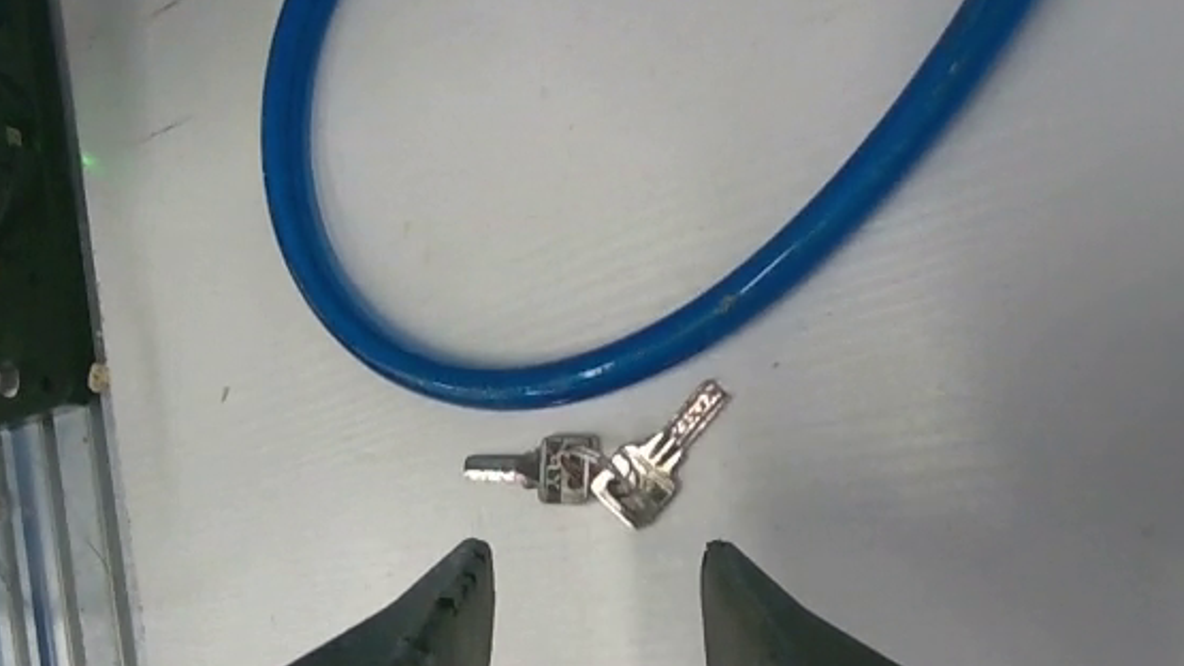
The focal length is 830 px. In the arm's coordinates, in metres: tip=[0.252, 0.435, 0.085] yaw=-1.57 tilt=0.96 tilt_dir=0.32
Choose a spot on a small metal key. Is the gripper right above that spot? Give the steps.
Small metal key: at (557, 466)
Where the gripper would land: (698, 535)
Offset right in the image ≈ -0.038 m
Offset up in the image ≈ 0.017 m
Image right, in the arm's axes = (cos(yaw), sin(yaw)) = (cos(-1.57), sin(-1.57)) = (0.001, -1.000)
Image up, in the arm's axes = (-sin(yaw), cos(yaw)) = (1.000, 0.001)
Move = offset right × image right + offset up × image up = -0.038 × (0.001, -1.000) + 0.017 × (1.000, 0.001) = (0.017, 0.038) m
New position = tip + move = (0.252, 0.435) + (0.017, 0.038) = (0.269, 0.473) m
Length of the move = √(0.017² + 0.038²) = 0.042 m
Lined up (within 0.02 m)? 0.042 ≥ 0.02, so no
